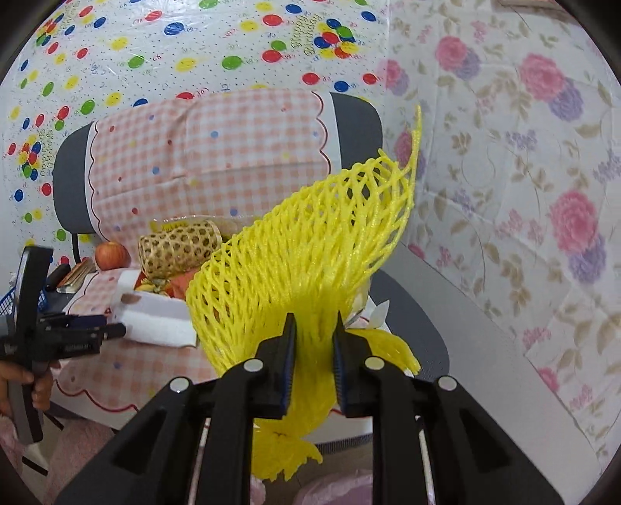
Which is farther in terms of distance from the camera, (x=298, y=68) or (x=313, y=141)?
(x=298, y=68)

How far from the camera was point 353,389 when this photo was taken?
0.068 metres

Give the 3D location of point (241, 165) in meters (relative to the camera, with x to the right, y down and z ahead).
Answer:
(-0.129, -0.183, 0.413)

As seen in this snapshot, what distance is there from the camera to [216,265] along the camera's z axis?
0.530ft

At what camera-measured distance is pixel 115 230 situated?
0.410 meters

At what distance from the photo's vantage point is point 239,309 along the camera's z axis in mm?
138

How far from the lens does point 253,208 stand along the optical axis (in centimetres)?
45.4

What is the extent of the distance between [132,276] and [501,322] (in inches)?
27.98

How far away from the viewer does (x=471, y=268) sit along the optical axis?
0.455 metres

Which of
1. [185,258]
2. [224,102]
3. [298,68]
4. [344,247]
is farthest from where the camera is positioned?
[298,68]

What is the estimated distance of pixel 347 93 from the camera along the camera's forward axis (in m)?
0.574

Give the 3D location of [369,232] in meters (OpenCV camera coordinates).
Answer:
(0.026, -0.013, 0.103)

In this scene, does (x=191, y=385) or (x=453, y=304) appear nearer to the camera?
(x=191, y=385)

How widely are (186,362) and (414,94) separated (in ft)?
2.552

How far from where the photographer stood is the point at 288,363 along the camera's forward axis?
0.081 metres

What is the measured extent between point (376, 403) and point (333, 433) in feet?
0.612

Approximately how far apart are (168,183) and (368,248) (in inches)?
17.40
